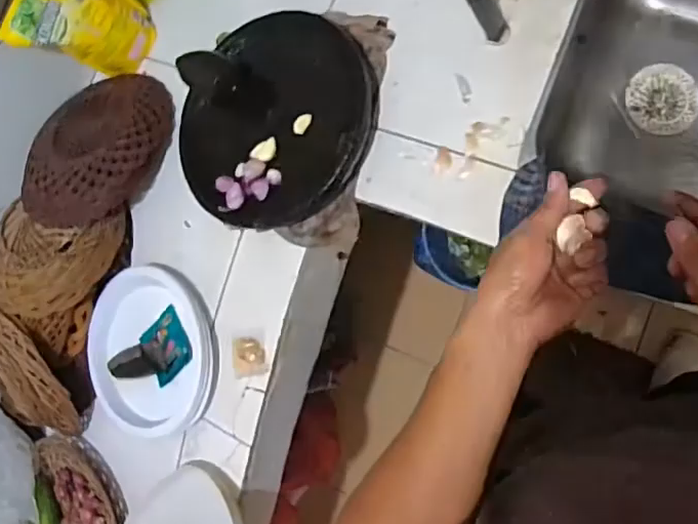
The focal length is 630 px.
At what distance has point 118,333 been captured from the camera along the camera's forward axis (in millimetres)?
796

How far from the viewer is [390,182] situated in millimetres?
668

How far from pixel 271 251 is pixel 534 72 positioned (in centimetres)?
35.7

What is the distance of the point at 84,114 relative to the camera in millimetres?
794

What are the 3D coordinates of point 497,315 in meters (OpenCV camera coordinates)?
(0.102, 0.038, 0.430)

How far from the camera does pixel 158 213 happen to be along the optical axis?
2.677ft

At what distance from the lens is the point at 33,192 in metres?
0.772

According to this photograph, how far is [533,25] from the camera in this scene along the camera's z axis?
0.621m

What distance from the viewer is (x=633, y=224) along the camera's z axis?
535 millimetres

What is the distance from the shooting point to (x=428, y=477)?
41.8cm

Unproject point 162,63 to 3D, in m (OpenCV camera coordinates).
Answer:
(-0.276, -0.264, 0.835)

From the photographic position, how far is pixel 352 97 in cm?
66.5

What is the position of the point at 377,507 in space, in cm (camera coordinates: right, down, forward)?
(1.1, 17.1, 42.1)
